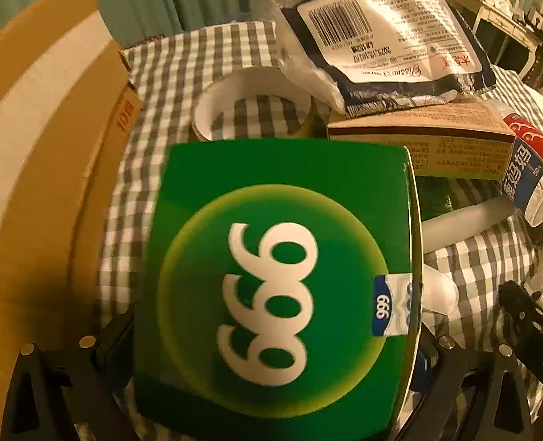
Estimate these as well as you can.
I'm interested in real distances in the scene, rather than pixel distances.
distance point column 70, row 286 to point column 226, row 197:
12.0 cm
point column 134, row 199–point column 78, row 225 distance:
5.1 cm
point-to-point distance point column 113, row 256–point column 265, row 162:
13.6 cm
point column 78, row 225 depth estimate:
12.0 cm
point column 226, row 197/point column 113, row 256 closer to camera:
point column 226, row 197
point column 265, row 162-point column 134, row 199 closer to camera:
point column 265, row 162
